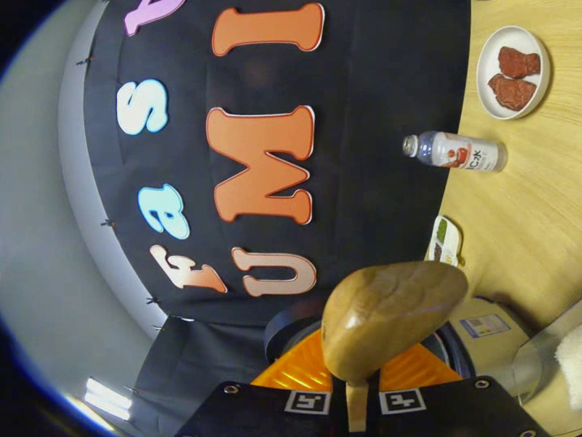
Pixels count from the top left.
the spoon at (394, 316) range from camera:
68 millimetres
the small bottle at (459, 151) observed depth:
321 millimetres
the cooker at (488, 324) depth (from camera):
224 millimetres
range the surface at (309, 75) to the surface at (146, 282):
1098 millimetres
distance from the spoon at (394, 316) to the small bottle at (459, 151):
367 millimetres
